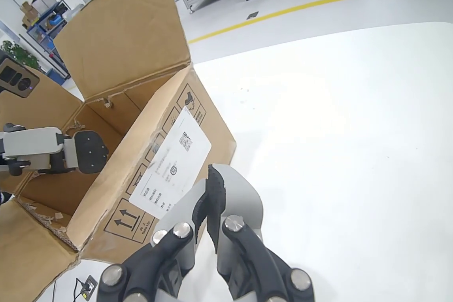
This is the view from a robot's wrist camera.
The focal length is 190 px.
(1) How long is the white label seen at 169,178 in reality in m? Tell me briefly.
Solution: close to 0.123 meters
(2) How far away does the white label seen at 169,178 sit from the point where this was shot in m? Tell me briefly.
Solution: About 0.219 meters from the camera.
